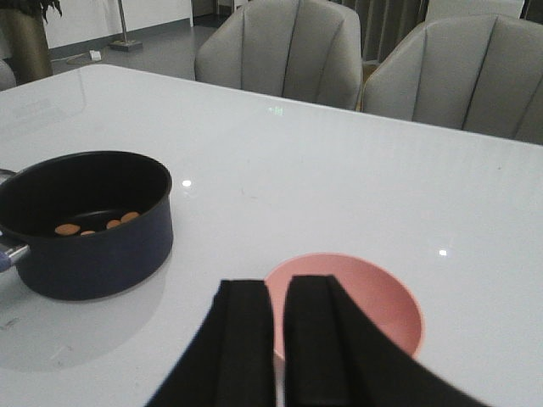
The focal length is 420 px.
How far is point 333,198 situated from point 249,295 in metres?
0.49

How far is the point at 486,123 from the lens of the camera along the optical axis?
1.01 metres

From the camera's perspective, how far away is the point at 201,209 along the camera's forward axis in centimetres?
55.3

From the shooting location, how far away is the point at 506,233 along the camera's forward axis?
0.53m

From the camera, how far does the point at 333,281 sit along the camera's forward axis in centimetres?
10.8

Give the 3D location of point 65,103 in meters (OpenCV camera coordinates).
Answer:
(-0.418, -0.185, 0.866)

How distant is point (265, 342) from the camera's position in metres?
0.08

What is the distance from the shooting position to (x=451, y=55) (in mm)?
1017

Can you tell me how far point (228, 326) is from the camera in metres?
0.09

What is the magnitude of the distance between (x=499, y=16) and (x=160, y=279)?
100.6cm

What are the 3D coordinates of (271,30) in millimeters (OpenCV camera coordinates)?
(6, -461, 1187)

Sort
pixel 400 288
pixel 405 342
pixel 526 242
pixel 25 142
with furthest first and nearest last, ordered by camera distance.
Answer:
pixel 25 142, pixel 526 242, pixel 400 288, pixel 405 342

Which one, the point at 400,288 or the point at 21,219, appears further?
the point at 21,219

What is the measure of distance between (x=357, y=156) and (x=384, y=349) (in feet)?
2.10

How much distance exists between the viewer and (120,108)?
2.795ft

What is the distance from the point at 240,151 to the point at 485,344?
0.45 m

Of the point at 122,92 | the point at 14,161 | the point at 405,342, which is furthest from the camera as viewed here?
the point at 122,92

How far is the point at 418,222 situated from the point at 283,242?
0.18 meters

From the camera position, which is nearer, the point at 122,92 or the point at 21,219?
the point at 21,219

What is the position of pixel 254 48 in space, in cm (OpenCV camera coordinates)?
(-4.3, -41.6, 120.2)

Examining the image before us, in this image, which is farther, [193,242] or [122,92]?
[122,92]

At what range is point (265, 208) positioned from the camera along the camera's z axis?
22.06 inches

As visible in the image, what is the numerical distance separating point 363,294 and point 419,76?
809mm
